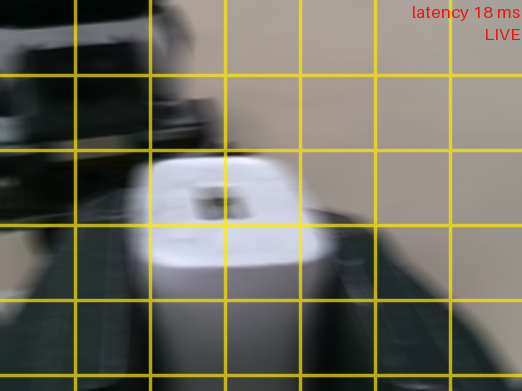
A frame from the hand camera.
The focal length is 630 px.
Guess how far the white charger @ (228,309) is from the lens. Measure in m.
0.069 m
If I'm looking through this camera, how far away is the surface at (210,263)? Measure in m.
0.068 m
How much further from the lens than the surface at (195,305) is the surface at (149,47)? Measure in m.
0.114 m
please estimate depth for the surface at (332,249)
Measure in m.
0.077 m
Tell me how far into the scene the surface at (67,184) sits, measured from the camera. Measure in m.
0.163 m
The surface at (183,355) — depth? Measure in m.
0.071 m
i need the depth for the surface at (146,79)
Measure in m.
0.166 m
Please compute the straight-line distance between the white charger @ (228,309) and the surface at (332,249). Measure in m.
0.015 m
